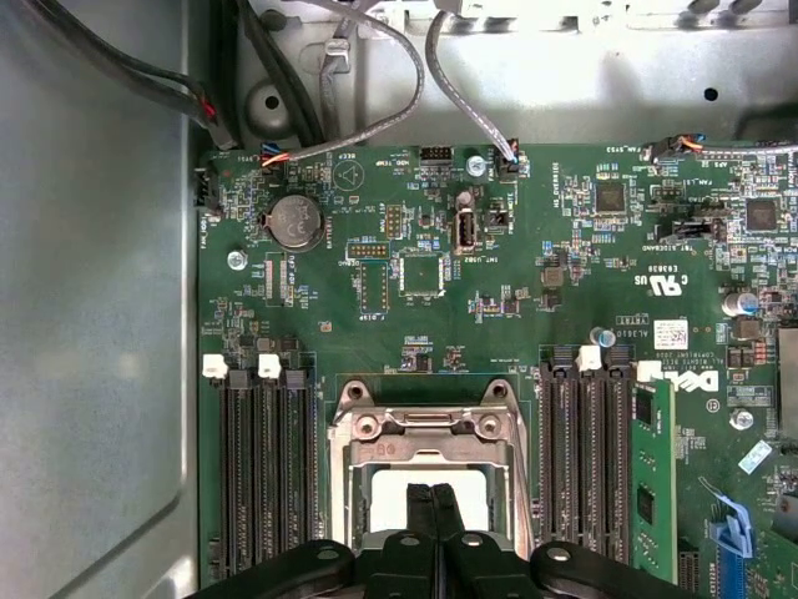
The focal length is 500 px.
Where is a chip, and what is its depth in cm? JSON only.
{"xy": [761, 211], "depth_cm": 18.9}
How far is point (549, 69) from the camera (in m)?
0.208
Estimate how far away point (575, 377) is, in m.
0.184
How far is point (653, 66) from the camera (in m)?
0.206
